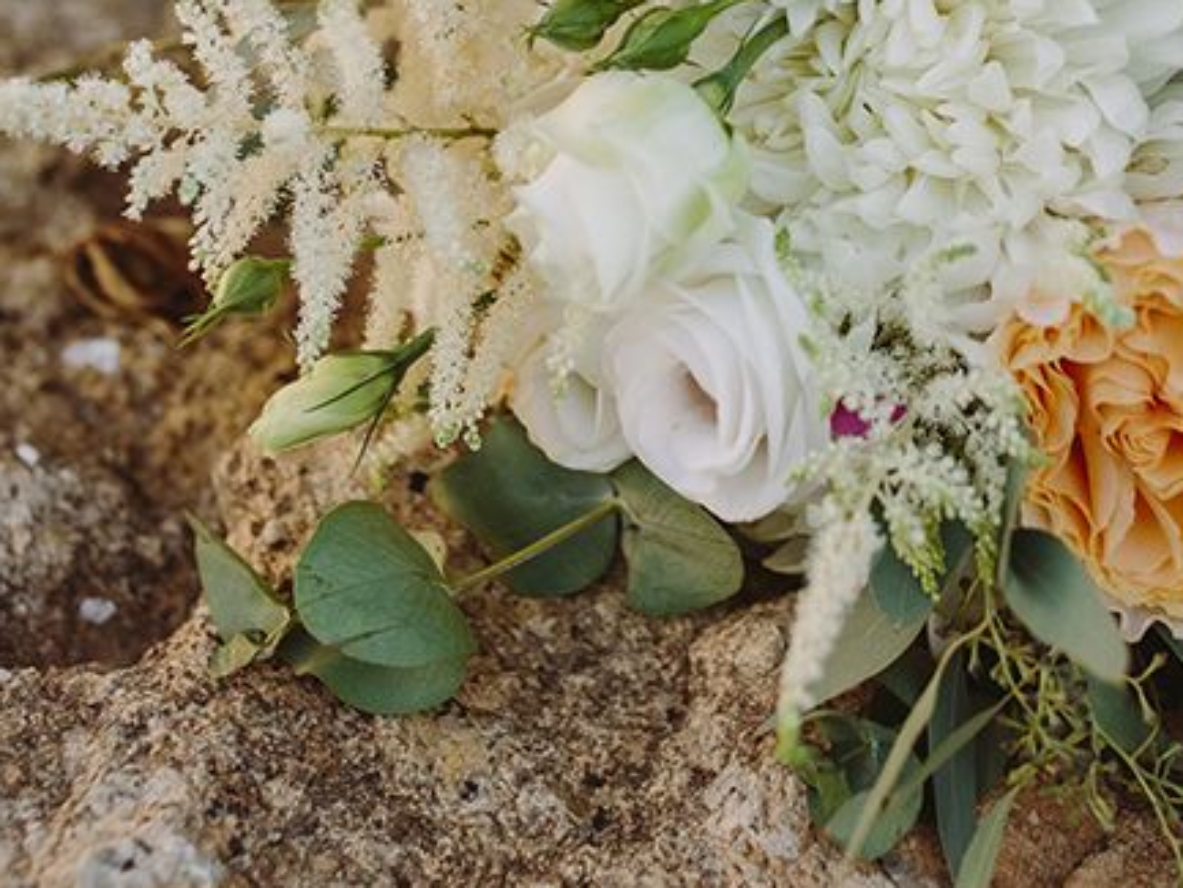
**Question:** I'd like to know the width of the small white flower at (719, 378).
A. 49 mm
B. 32 mm
C. 112 mm
D. 74 mm
**Answer:** A. 49 mm

**Question:** What is the depth value of the white astilbe plume at (296, 66)?
A. 597 mm
B. 1200 mm
**Answer:** A. 597 mm

